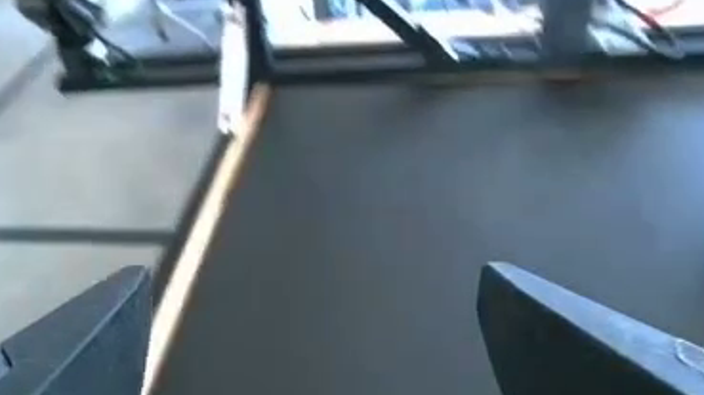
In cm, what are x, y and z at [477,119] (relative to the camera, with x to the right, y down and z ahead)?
(12.9, -8.2, 67.5)

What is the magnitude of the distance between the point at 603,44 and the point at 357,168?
0.326 metres

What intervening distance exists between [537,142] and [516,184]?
74 mm

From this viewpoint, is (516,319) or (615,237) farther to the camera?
(615,237)

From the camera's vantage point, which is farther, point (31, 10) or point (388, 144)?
point (31, 10)

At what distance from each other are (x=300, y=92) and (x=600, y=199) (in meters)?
0.368

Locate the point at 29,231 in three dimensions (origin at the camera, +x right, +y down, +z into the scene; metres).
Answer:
(-1.083, 0.115, 1.975)

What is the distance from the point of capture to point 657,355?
7.6 centimetres

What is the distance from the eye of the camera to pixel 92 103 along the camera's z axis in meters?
2.715

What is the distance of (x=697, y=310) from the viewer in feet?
1.473

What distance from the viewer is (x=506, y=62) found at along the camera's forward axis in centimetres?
74.5

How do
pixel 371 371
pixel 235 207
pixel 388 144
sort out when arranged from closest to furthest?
1. pixel 371 371
2. pixel 235 207
3. pixel 388 144

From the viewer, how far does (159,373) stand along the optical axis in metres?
0.431

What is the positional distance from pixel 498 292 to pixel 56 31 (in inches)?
32.15

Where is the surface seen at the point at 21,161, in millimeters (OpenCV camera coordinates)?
(-1324, -146, 2355)

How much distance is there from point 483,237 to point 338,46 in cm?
39.1

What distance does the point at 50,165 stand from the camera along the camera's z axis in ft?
7.570

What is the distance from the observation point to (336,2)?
0.798 metres

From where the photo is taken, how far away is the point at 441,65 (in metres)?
0.757

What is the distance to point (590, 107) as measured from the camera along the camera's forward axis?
0.672 meters

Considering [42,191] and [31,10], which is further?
[42,191]

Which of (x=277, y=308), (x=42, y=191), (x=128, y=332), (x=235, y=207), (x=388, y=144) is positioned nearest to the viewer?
(x=128, y=332)

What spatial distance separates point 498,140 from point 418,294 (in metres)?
0.229
